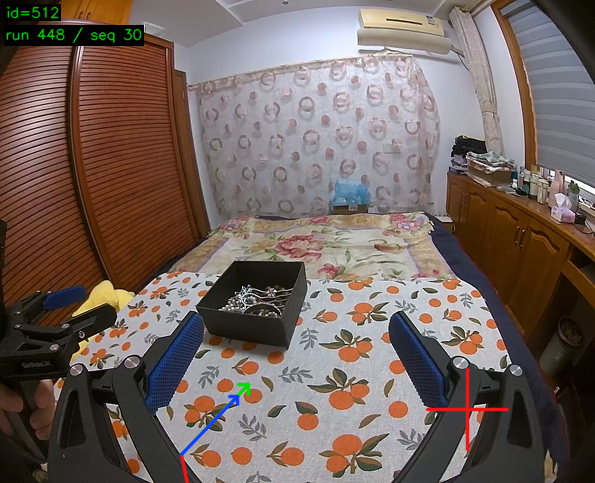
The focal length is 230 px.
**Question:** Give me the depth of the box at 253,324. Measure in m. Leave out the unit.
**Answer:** 0.27

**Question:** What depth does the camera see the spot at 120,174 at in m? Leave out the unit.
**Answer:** 0.78

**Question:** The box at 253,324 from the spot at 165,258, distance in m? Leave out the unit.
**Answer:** 1.08

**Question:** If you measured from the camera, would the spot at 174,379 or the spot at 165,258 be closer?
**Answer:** spot at 174,379

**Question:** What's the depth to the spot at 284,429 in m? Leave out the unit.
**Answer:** 0.18

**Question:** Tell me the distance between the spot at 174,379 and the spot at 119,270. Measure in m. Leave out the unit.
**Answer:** 1.03

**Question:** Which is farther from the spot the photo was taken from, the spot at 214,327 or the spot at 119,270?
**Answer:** spot at 119,270

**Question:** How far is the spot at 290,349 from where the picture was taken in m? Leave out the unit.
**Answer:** 0.28

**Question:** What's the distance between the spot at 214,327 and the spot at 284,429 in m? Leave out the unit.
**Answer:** 0.17

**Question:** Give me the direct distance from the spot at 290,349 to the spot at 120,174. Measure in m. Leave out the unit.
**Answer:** 1.06

